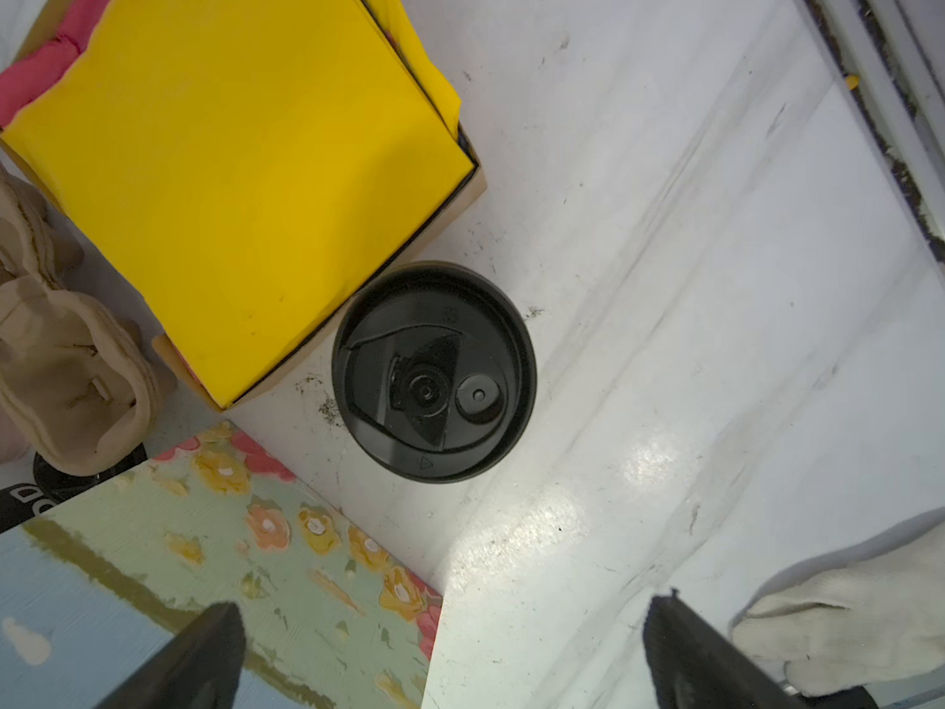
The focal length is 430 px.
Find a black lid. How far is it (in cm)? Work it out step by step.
Pixel: (431, 360)
Edges: (403, 268), (464, 478)
Apparent size = √((464 − 403)² + (478 − 268)²) = 219 px
True size ≈ 8.3 cm
Depth = focal length × true size ÷ apparent size = 430 × 8.3 ÷ 219 = 16.3 cm
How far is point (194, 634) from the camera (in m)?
0.08
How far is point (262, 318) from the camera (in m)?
0.26
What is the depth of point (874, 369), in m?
0.26
